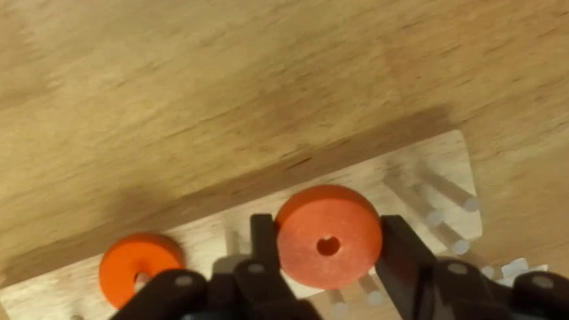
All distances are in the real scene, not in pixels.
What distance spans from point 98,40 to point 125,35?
1.1 centimetres

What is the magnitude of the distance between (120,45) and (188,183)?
0.211ft

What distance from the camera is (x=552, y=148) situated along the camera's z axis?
23.5 cm

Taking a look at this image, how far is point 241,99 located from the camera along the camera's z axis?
20.8 cm

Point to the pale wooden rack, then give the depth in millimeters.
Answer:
[44, 301], 205 millimeters

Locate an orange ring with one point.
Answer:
(328,242)

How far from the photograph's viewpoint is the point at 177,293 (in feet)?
0.36

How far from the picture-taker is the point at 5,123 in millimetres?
195

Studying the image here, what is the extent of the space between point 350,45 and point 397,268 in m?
0.10

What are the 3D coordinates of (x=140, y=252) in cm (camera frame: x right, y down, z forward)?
(-6.0, 3.8, 19.5)

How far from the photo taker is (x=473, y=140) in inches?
9.00

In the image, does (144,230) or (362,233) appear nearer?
(362,233)

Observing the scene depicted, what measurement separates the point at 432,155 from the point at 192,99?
0.10 meters

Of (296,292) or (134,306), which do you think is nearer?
(134,306)

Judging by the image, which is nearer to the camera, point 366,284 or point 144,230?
point 366,284

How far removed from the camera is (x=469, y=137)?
228 millimetres

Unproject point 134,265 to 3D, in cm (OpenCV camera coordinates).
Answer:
(-6.3, 4.4, 19.6)

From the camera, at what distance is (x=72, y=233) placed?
0.690 feet

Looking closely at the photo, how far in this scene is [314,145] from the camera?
0.22 metres
